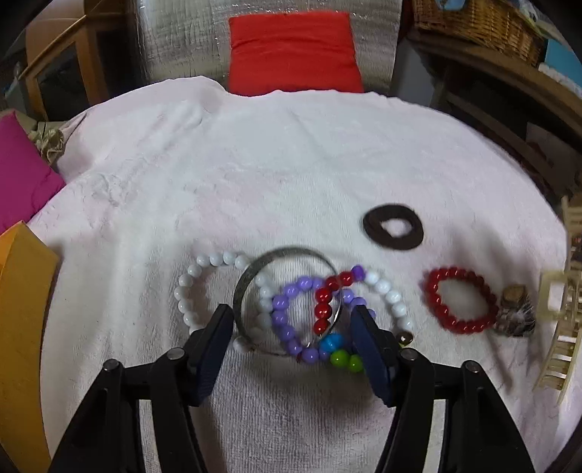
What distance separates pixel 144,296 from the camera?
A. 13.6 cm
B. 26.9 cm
A.
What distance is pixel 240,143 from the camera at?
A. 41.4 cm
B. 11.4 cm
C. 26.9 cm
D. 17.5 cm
C.
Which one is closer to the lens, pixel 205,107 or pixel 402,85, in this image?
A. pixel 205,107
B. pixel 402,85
A.
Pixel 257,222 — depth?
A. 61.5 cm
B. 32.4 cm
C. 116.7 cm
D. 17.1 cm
D.
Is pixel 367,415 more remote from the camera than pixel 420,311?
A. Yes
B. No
B.
